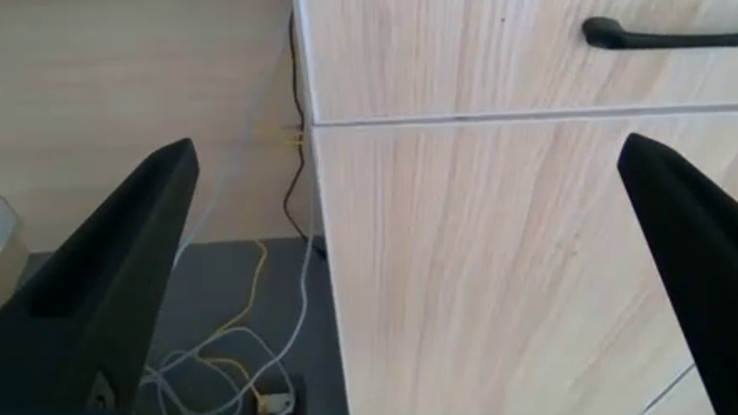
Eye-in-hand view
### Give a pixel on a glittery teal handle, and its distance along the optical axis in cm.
not in frame

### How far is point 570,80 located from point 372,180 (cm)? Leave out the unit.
16.4

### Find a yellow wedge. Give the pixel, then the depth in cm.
not found

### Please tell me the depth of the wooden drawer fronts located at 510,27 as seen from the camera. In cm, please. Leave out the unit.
31.8

